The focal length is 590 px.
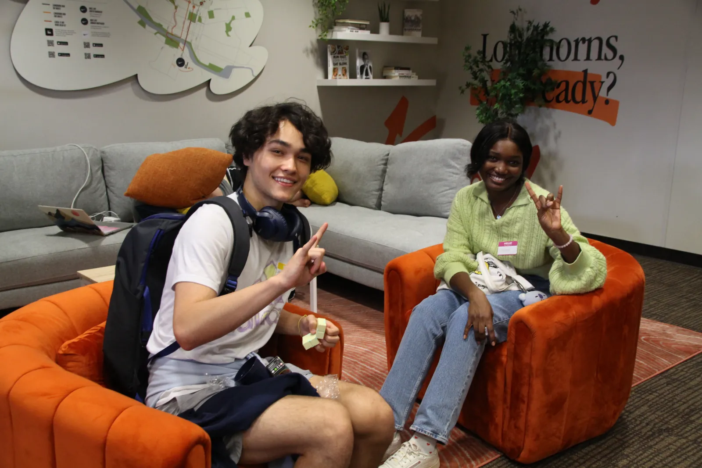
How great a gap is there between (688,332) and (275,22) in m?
3.54

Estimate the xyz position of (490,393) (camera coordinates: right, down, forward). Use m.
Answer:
(0.46, 0.52, 1.93)

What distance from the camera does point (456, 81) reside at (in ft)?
18.3

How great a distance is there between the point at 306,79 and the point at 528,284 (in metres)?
3.35

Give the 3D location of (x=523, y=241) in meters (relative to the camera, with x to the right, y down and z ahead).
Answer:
(0.59, 0.03, 2.02)

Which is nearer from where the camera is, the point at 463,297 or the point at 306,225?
the point at 306,225

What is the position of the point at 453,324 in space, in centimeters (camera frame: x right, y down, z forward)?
(34, 30, 193)

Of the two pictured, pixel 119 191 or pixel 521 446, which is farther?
pixel 119 191

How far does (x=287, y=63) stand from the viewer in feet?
15.5

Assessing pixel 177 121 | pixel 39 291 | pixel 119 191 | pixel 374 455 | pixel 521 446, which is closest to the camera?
pixel 374 455

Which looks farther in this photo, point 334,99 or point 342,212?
point 334,99

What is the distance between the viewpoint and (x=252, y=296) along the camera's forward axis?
3.90ft

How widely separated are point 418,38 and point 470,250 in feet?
11.4

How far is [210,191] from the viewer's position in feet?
11.0

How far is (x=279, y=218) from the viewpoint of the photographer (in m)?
1.36

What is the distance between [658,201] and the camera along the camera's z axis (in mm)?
4203

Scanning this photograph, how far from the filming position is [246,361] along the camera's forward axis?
138 centimetres

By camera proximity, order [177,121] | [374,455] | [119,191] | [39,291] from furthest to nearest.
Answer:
1. [177,121]
2. [119,191]
3. [39,291]
4. [374,455]

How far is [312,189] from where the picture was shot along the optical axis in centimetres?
394

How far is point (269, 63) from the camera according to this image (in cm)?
464

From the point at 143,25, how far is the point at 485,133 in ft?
9.41

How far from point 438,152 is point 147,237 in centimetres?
243

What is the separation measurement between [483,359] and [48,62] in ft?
10.7
